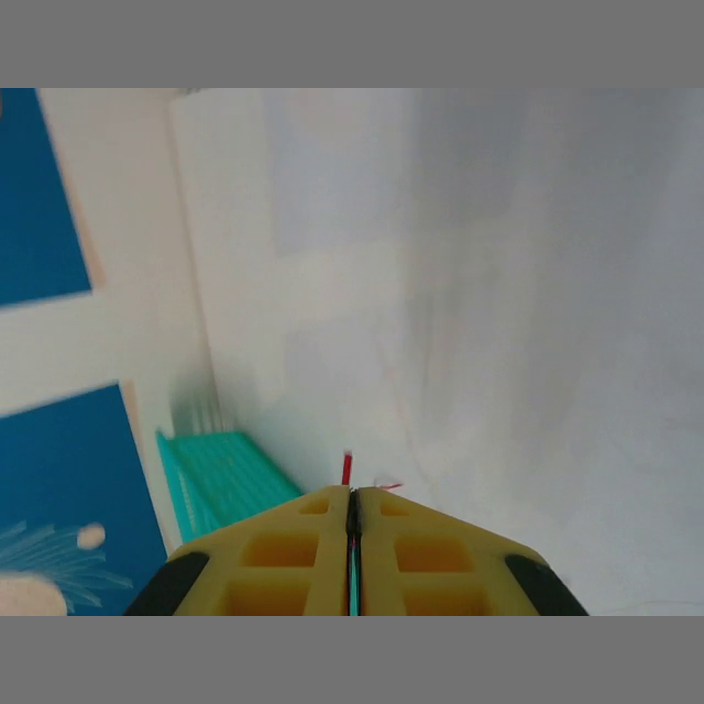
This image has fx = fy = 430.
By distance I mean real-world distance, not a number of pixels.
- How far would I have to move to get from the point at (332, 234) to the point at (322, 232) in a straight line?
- about 1.3 cm
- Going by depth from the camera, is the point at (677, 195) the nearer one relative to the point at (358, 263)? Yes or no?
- yes
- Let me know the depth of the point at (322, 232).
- about 32.5 cm
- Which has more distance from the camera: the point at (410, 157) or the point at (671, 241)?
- the point at (410, 157)
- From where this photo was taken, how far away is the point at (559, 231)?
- about 18.5 cm
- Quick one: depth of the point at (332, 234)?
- about 31.6 cm
